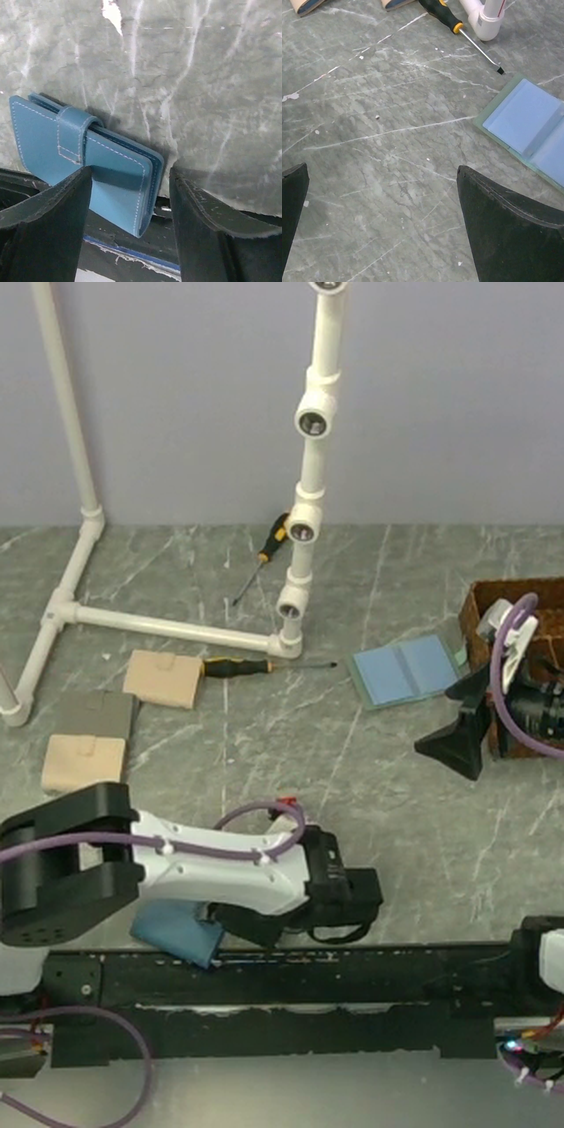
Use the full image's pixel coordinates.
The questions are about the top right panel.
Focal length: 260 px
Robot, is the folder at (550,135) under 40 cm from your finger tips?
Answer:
Yep
